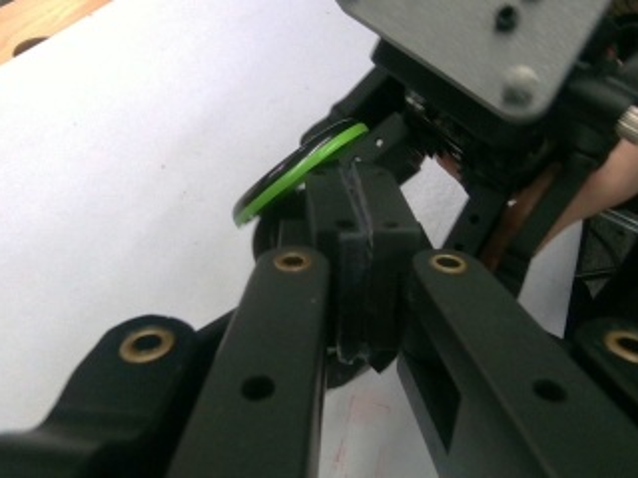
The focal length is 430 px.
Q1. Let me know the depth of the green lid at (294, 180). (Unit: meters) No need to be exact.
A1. 0.14

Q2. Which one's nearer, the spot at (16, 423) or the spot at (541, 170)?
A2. spot at (541, 170)

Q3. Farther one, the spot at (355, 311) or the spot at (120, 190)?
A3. spot at (120, 190)

